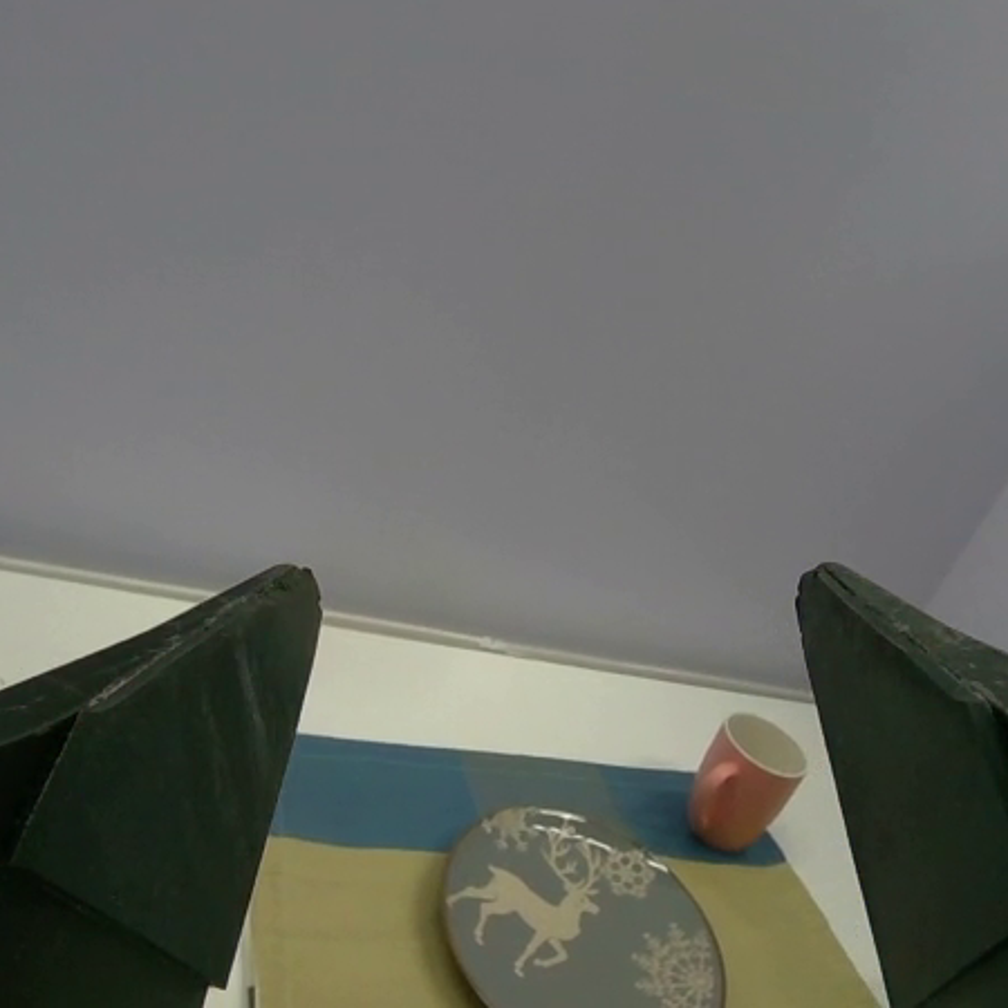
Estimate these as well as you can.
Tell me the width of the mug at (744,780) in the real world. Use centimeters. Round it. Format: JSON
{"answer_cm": 8}

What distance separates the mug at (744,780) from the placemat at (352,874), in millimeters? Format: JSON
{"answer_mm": 322}

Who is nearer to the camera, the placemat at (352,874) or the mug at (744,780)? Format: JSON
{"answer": "placemat"}

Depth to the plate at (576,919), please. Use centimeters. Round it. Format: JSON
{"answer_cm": 62}

